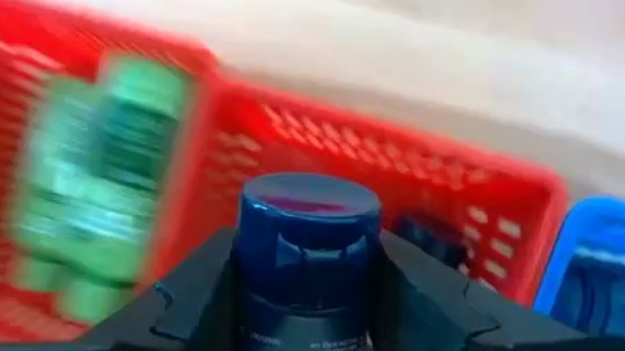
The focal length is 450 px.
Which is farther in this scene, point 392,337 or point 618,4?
point 618,4

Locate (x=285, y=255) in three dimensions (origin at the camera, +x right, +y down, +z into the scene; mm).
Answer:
(-5, 15, 82)

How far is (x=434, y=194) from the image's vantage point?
0.641 ft

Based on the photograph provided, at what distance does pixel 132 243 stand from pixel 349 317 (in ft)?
0.351

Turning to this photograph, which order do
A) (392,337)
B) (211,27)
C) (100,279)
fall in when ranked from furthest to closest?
(211,27)
(100,279)
(392,337)

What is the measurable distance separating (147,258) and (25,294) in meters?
0.093

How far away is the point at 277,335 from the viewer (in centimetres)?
8.4

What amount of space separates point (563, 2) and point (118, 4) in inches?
8.10

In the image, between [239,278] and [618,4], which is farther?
[618,4]

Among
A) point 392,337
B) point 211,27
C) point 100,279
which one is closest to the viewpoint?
point 392,337

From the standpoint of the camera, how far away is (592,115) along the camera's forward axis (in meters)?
0.198

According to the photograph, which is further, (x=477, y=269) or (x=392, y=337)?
(x=477, y=269)

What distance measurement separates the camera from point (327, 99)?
0.212 m

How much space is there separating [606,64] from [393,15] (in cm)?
8.7

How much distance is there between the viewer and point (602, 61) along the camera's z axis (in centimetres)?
19.7

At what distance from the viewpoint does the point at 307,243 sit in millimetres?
81

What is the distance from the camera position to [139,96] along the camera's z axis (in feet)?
0.526

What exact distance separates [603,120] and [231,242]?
17.4cm

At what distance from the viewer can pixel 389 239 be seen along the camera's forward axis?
9.8cm

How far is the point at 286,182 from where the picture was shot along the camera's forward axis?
0.099 m

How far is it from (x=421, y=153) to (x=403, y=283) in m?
0.091

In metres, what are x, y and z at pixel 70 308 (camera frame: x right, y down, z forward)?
(-0.101, 0.056, 0.178)

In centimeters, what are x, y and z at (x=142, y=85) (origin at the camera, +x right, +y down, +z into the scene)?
(-6.3, -3.3, 16.0)
